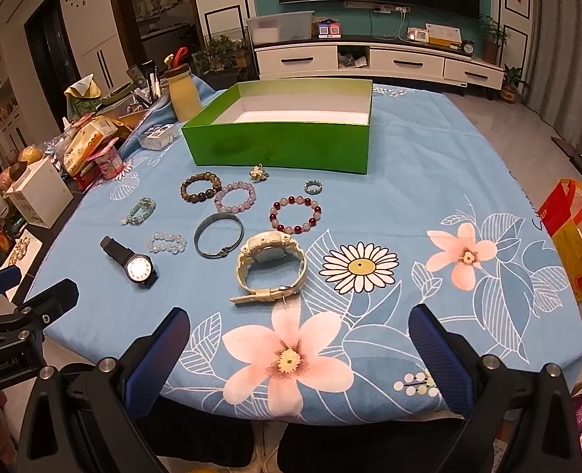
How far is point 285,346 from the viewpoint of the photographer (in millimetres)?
203

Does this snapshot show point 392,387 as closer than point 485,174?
Yes

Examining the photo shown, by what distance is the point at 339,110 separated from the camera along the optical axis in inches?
17.96

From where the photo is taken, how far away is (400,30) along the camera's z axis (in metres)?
1.484

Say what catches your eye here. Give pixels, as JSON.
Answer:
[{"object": "tiny ring", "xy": [312, 187]}]

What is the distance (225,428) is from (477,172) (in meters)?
0.609

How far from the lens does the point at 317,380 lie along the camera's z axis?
0.589 ft

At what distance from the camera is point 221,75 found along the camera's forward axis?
1630 millimetres

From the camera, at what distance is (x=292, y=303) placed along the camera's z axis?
228 mm

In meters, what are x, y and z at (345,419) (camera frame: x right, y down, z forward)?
(0.041, 0.142, 0.163)

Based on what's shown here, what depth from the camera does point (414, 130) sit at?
396 millimetres

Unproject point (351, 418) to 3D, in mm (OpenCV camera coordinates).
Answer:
(45, 141, 162)

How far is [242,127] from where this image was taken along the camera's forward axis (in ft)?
1.053

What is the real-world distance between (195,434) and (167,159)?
0.486m

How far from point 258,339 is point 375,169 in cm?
25.9

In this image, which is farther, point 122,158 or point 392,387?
point 122,158

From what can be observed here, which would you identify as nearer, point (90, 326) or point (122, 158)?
point (90, 326)

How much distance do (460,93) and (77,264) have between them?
2.453 metres
